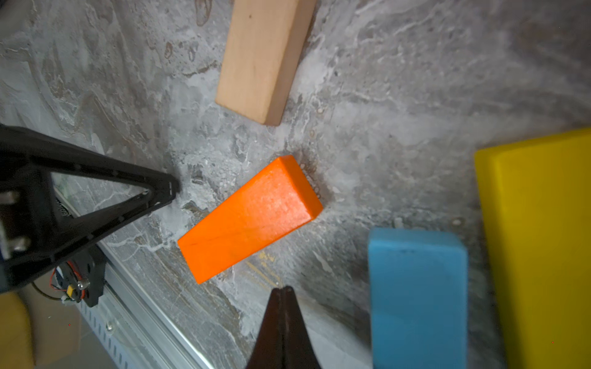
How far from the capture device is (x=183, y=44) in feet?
0.395

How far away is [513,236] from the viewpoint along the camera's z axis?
0.185 feet

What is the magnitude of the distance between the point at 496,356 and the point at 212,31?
17.9 centimetres

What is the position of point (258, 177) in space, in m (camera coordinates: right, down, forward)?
(-0.011, -0.002, 0.092)

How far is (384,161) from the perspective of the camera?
0.082 meters

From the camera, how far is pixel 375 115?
8.1cm

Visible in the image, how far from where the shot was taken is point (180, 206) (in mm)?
143

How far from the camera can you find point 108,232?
115mm

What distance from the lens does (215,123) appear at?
0.118 metres

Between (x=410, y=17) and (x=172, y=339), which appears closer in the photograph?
(x=410, y=17)

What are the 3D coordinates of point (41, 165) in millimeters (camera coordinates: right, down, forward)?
(-104, -6, 89)

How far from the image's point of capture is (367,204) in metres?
0.087

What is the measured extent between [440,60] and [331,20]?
4.3 centimetres

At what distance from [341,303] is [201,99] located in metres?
0.126

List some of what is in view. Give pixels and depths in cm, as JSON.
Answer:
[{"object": "light blue block", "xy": [415, 298], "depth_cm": 7.0}]

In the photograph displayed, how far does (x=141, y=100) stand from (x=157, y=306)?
0.511ft

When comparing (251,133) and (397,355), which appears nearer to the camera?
(397,355)

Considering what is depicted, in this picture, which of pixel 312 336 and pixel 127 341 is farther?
pixel 127 341
